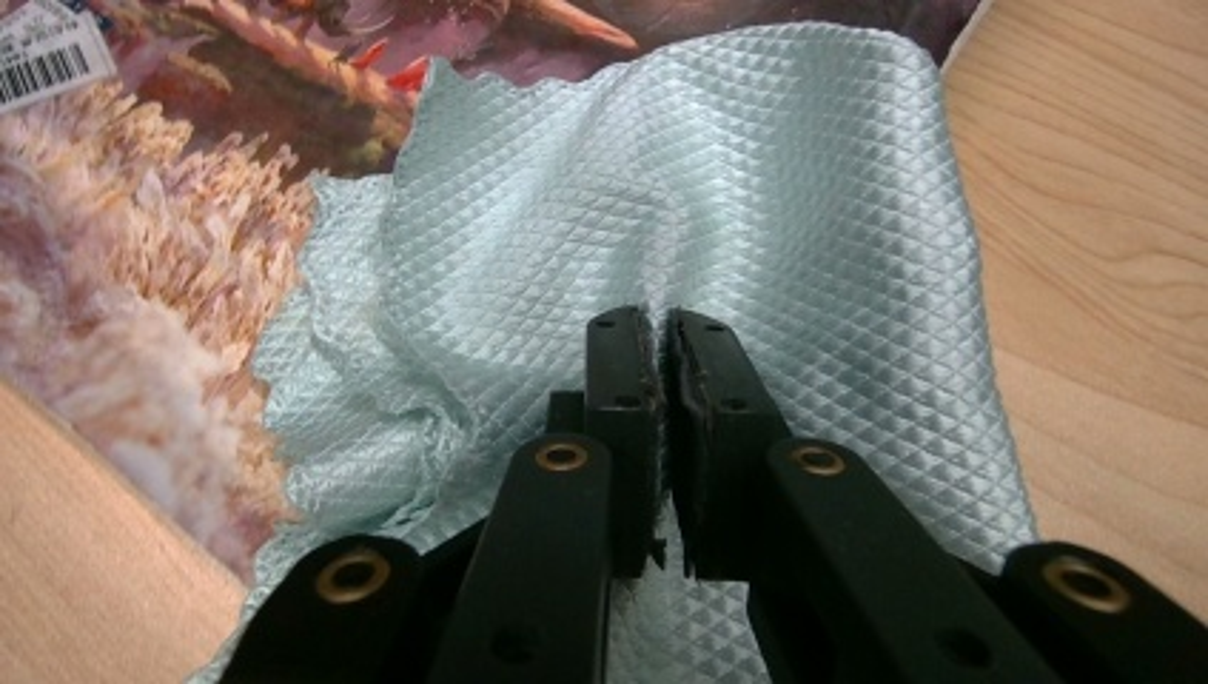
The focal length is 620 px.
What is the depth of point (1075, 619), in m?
0.052
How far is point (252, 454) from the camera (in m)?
0.110
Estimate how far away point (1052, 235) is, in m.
0.141
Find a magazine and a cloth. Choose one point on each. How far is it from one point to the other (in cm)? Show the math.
Magazine: at (129, 272), depth ≈ 12.1 cm
Cloth: at (770, 172), depth ≈ 10.4 cm
Offset across the image ≈ 12.2 cm
Depth offset = 12.1 - 10.4 = 1.7 cm
Total distance = √(offset across the image² + depth offset²) = √(12.2² + 1.7²) = 12.3 cm
